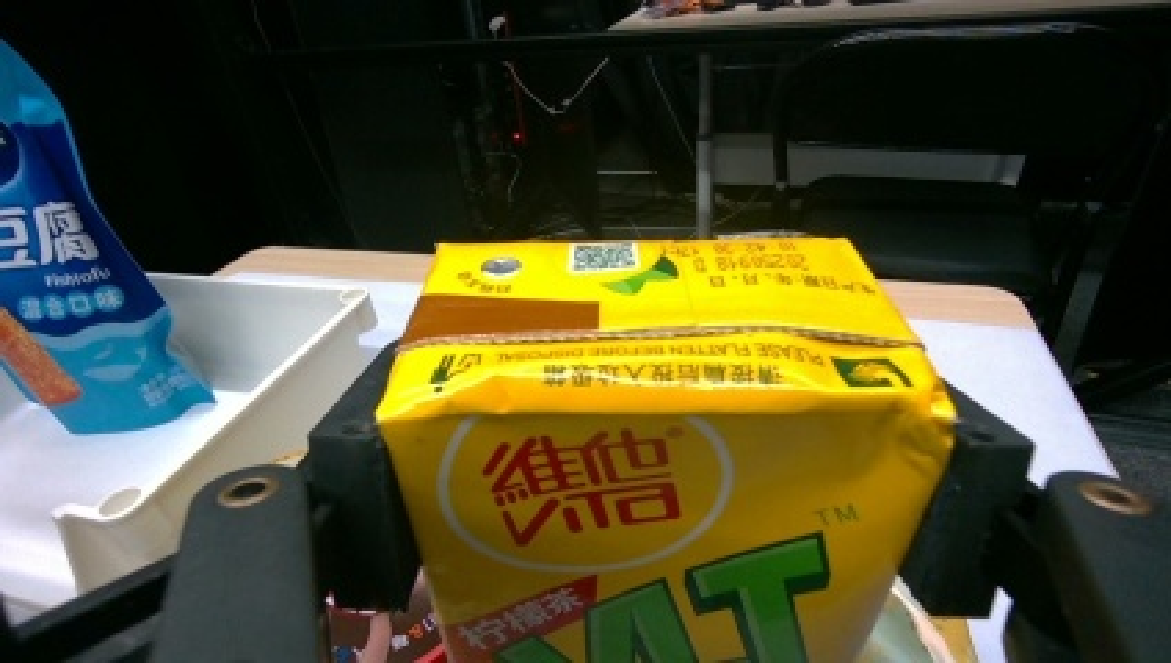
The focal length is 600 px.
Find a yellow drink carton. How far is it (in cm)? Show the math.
Position in the image: (664, 415)
Opposite edges: (390, 450), (951, 450)
Size in pixels = 951 - 390 = 561 px
Real size: about 6.2 cm
Depth = focal length * real size / size in pixels = 600 * 6.2 / 561 = 6.6 cm
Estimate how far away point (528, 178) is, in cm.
215.2
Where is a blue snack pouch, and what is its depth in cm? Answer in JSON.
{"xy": [70, 305], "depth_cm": 36.6}
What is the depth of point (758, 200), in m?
1.931
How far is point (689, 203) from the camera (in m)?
2.189
